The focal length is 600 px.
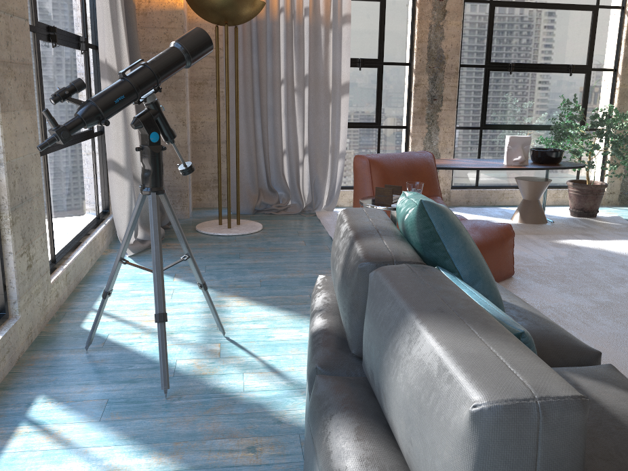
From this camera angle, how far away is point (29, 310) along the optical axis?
276 centimetres

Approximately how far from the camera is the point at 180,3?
5.05 metres

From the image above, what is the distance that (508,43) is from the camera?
6072mm

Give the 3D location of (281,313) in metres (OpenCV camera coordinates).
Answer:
(-0.17, 0.41, 3.20)

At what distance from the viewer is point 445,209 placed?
1.94m

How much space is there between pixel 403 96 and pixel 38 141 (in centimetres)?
398

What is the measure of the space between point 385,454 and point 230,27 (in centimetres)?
487

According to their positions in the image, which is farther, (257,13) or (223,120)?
(223,120)

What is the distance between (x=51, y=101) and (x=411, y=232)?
1373 millimetres

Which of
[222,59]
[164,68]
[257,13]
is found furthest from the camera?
[222,59]

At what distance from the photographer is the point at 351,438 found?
4.58 feet

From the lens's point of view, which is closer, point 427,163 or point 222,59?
point 427,163

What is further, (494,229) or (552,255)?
(552,255)

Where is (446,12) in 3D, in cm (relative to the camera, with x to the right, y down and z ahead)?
(130, -218, 583)

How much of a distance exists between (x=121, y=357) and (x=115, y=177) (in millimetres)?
1774

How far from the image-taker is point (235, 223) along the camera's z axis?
5.23 metres

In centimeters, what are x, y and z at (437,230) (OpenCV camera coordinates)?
(39, -2, 190)

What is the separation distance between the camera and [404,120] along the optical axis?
6.12 meters

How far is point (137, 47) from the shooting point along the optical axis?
14.6 feet

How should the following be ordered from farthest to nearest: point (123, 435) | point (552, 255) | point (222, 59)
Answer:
point (222, 59)
point (552, 255)
point (123, 435)

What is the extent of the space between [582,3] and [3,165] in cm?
578

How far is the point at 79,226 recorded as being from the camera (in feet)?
13.0

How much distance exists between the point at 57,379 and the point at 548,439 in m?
2.07
